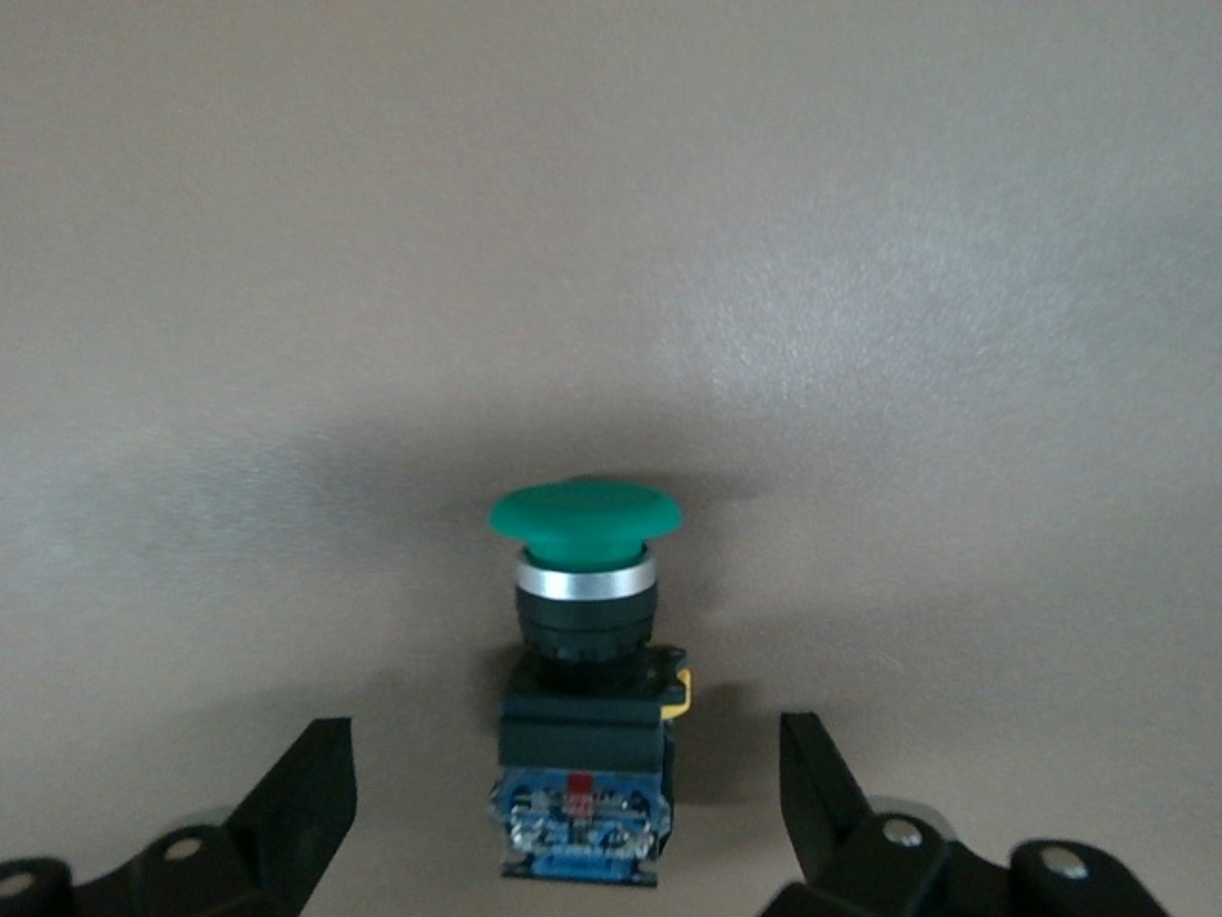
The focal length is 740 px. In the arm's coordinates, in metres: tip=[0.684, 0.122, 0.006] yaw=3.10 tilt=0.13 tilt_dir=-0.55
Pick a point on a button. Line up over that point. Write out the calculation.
Button: pixel (577, 669)
Going straight down, the gripper lands at: (567, 730)
Offset right in the picture ≈ 0.005 m
Offset up in the picture ≈ 0.019 m
Picture right, in the arm's axes = (cos(yaw), sin(yaw)) = (cos(3.10), sin(3.10)) = (-0.999, 0.042)
Picture up, in the arm's axes = (-sin(yaw), cos(yaw)) = (-0.042, -0.999)
Move = offset right × picture right + offset up × picture up = 0.005 × (-0.999, 0.042) + 0.019 × (-0.042, -0.999) = (-0.006, -0.019) m
Target = tip + move = (0.684, 0.122) + (-0.006, -0.019) = (0.678, 0.103) m
Distance to move = √((-0.006)² + (-0.019)²) = 0.01992 m
Lined up to begin with (within 0.02 m)? 0.01992 < 0.02, so yes
